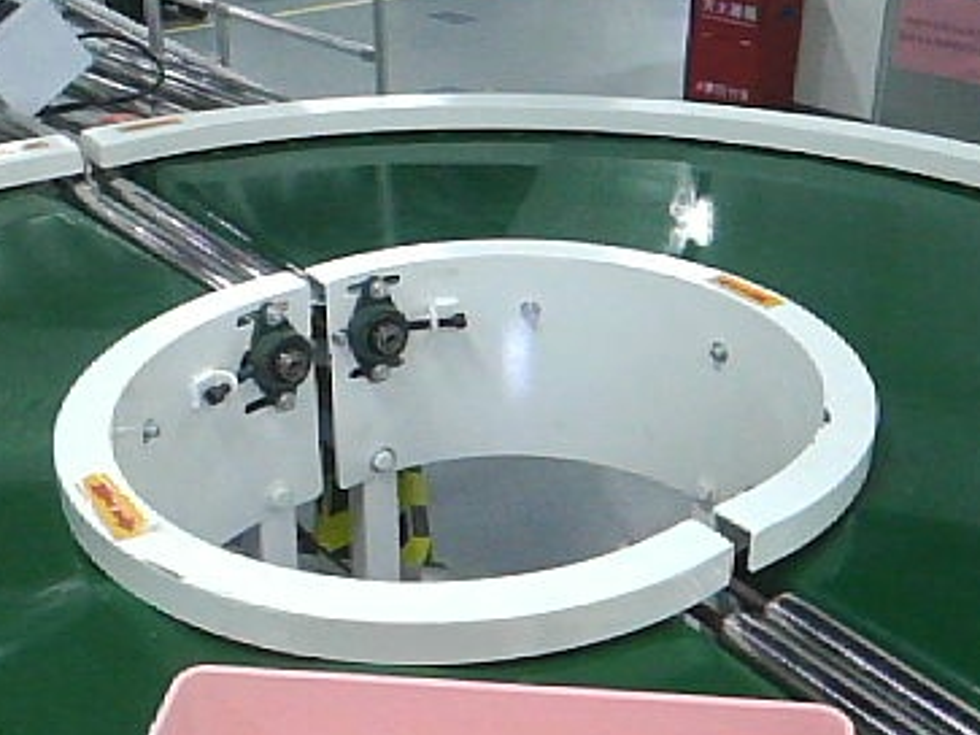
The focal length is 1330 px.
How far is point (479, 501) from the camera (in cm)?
238.3
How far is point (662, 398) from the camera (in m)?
1.307
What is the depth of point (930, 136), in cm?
162.4
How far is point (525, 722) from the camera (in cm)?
63.8
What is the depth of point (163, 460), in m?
1.124
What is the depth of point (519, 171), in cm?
179.5
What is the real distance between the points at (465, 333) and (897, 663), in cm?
62.2
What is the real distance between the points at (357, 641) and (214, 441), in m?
0.456
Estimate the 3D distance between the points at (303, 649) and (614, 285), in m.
0.599
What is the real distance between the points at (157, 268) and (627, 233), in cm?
50.5
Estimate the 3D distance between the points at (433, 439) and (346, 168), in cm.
51.2
